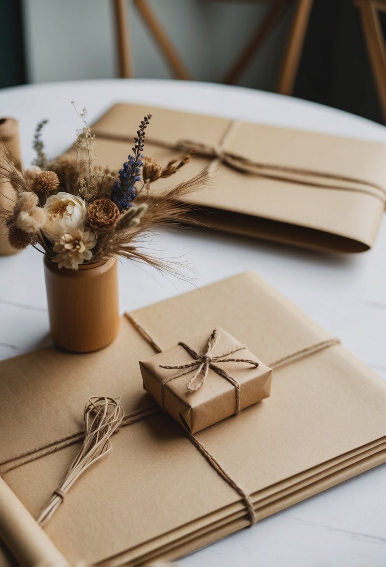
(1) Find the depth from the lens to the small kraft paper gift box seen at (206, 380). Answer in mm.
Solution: Approximately 711 millimetres
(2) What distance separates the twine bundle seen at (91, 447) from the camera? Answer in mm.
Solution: Approximately 706 millimetres
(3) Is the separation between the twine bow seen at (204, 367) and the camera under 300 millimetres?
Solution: No
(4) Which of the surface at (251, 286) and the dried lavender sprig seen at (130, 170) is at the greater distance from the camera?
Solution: The surface at (251, 286)
